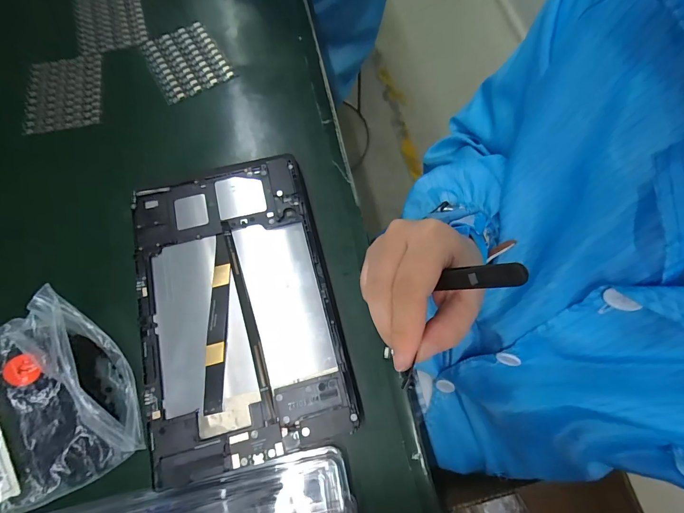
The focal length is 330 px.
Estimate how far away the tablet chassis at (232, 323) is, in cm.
26.8
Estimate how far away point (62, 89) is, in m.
0.364
